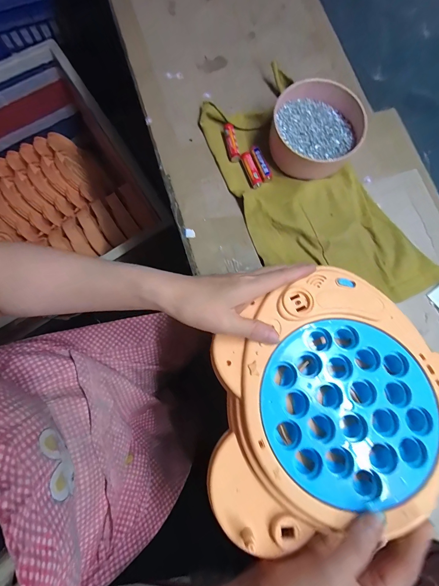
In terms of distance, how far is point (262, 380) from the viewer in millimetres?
272

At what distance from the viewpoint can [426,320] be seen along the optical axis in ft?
1.14

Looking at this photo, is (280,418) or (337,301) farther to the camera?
(337,301)

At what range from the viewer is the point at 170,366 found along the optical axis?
0.54m

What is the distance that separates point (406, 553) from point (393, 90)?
1.842 ft

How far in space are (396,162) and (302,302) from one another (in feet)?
0.85

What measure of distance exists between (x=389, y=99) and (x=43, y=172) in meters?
0.95

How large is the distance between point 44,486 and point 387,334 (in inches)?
13.58

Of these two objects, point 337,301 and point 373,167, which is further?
point 373,167

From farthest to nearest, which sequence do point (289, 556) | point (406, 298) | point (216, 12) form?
point (216, 12), point (406, 298), point (289, 556)

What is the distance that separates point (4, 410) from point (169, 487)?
1.094ft

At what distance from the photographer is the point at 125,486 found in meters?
0.42

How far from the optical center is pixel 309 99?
1.188ft

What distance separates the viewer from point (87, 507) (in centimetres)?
35.3

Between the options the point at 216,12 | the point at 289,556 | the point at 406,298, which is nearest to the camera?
the point at 289,556

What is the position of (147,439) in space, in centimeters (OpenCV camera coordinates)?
(-13.4, 27.1, 50.7)

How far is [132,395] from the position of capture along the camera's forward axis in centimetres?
45.2

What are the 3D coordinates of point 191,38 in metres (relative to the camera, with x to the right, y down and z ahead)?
(-0.041, -0.375, 0.410)

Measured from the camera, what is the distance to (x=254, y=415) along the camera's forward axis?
0.26 metres

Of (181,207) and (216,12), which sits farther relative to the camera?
(216,12)

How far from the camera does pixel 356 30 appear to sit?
1.411 ft

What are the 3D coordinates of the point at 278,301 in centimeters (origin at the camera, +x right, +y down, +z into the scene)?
(6.3, 0.9, 29.5)

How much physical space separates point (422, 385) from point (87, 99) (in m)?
1.09
